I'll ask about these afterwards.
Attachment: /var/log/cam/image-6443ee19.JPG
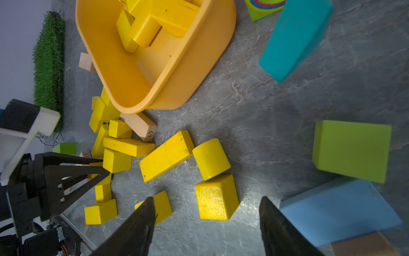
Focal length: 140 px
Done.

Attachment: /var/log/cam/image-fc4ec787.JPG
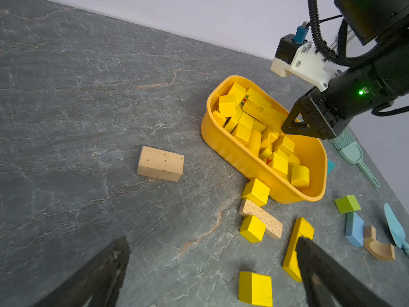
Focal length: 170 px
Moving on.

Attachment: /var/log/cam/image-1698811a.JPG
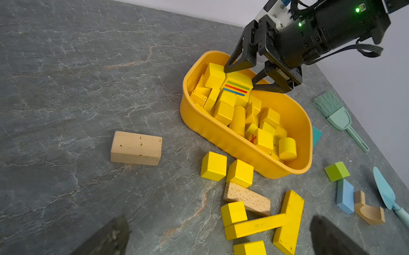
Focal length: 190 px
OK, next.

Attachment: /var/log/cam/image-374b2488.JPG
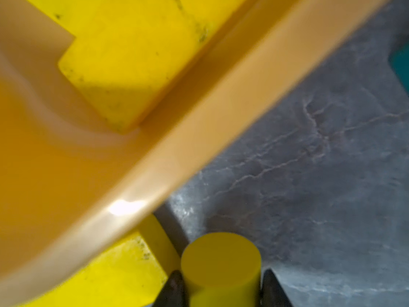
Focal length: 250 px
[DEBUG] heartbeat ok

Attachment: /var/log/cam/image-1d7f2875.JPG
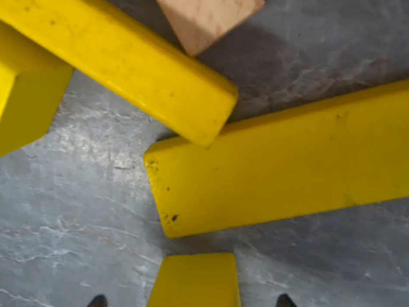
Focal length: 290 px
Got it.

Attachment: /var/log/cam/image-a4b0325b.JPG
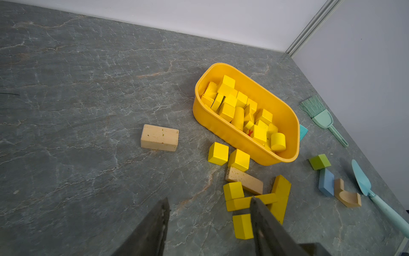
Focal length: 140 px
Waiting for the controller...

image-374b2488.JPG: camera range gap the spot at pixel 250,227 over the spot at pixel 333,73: 2.1 centimetres
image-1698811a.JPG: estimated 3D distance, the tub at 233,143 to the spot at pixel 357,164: 39.0 centimetres
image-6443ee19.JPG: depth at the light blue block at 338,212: 9.7 centimetres
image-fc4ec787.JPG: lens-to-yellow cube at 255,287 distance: 21.0 centimetres
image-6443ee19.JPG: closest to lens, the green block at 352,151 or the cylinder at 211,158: the green block
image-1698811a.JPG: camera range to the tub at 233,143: 29.1 centimetres
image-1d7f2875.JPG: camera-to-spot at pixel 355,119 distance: 8.3 centimetres
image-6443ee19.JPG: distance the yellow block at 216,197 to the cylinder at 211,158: 3.2 centimetres
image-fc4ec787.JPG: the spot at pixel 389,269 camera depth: 35.4 centimetres
